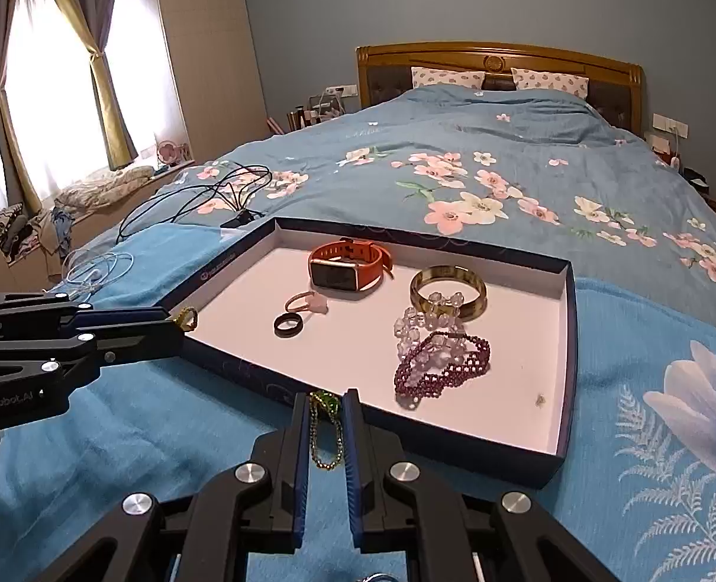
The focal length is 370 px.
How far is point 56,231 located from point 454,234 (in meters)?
2.069

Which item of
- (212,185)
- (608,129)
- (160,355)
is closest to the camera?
(160,355)

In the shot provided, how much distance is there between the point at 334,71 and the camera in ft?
7.482

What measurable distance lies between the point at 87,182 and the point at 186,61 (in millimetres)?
1065

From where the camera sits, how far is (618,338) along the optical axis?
22.2 cm

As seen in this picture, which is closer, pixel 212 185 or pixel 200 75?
pixel 212 185

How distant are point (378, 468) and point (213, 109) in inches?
110.19

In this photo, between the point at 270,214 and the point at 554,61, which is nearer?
the point at 270,214

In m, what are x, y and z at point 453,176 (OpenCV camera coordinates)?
(0.188, -0.222, 0.668)

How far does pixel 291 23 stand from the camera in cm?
216.8

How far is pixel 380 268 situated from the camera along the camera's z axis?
308mm

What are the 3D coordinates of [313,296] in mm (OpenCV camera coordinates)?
(-35, 5, 285)

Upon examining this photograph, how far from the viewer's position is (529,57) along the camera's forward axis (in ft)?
5.141

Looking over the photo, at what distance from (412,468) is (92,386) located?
272mm

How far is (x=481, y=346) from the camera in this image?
22.5 centimetres

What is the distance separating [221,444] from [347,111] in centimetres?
260.7

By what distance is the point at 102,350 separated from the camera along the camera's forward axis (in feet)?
0.403

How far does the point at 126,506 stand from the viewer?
0.055 m

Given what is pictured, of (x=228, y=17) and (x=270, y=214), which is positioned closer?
(x=270, y=214)

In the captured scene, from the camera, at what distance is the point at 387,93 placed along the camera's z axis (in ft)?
6.862

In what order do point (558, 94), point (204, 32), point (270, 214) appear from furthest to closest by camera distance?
point (204, 32), point (558, 94), point (270, 214)

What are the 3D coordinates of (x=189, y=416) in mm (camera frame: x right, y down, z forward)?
(-108, 80, 206)

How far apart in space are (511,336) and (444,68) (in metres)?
2.130
